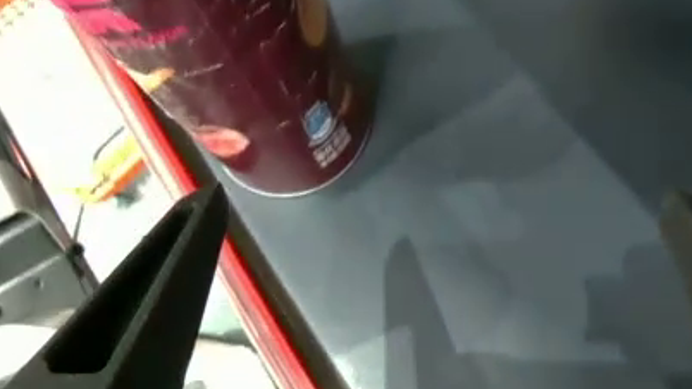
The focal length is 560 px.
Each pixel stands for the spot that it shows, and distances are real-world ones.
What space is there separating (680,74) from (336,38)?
157mm

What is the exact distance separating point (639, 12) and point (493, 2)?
6.9cm

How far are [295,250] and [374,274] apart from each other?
1.39 inches

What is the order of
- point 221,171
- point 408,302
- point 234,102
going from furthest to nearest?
point 221,171 > point 408,302 > point 234,102

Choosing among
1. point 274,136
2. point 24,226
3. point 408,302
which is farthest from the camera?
point 24,226

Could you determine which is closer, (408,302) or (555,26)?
(408,302)

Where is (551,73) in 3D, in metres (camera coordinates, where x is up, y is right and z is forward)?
(0.056, 0.094, 0.251)

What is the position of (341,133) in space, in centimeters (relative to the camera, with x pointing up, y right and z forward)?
(2.4, -0.1, 22.7)

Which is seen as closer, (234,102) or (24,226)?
(234,102)

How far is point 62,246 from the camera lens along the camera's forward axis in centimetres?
44.1

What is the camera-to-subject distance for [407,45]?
27.0 cm

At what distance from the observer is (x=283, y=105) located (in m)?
0.185

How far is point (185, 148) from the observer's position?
26.4cm

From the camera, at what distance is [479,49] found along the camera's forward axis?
0.263 meters

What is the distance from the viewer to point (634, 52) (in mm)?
248

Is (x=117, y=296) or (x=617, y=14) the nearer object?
(x=117, y=296)

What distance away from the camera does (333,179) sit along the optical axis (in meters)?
0.245

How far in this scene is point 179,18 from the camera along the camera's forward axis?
13.6 cm

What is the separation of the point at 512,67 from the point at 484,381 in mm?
141

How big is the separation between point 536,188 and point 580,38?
0.080 meters

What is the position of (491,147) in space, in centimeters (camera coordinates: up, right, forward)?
(2.1, 6.4, 24.2)

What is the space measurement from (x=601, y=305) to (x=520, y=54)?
12.1 centimetres

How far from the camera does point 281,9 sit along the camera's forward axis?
15.6 centimetres
